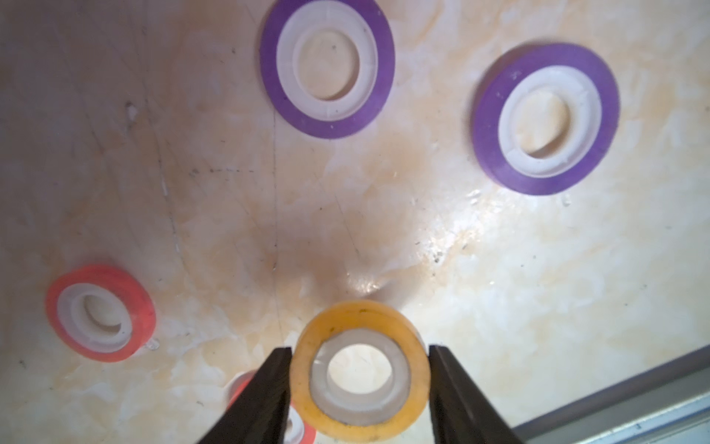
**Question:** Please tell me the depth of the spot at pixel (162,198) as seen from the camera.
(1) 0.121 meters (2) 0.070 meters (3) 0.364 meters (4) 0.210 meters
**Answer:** (1) 0.121 meters

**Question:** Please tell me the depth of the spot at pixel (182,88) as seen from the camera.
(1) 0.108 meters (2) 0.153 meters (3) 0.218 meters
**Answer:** (1) 0.108 meters

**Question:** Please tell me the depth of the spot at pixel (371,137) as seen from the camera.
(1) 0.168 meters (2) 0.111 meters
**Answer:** (2) 0.111 meters

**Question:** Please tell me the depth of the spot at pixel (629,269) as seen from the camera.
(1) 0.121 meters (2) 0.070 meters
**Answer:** (1) 0.121 meters

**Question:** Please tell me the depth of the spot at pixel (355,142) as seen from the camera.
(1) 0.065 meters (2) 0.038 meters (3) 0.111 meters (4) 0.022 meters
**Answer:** (3) 0.111 meters

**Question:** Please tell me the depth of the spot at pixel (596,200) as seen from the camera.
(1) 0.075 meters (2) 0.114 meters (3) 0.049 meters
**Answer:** (2) 0.114 meters

